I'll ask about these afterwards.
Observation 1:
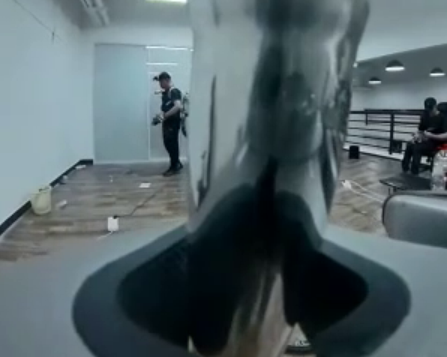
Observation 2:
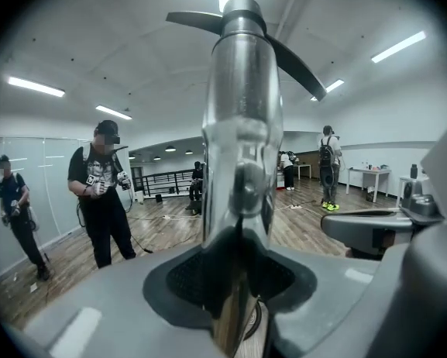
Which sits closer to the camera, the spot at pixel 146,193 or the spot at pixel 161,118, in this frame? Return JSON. {"estimate": "spot at pixel 161,118"}
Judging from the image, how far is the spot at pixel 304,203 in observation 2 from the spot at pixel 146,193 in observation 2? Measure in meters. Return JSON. {"estimate_m": 5.78}
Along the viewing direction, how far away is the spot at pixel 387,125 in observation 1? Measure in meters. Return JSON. {"estimate_m": 4.26}
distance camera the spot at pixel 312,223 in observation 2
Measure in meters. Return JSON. {"estimate_m": 1.59}
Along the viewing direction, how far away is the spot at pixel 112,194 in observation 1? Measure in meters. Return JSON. {"estimate_m": 2.82}
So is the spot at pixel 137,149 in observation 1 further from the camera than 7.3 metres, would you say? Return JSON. {"estimate": false}
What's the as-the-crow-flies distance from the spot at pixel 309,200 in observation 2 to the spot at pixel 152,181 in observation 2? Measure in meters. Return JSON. {"estimate_m": 5.75}
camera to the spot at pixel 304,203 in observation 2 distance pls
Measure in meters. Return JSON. {"estimate_m": 2.50}
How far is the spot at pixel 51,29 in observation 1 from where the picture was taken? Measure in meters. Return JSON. {"estimate_m": 2.17}
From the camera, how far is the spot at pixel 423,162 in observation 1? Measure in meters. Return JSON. {"estimate_m": 2.98}
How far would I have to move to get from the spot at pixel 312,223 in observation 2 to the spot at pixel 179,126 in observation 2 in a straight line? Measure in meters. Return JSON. {"estimate_m": 4.88}
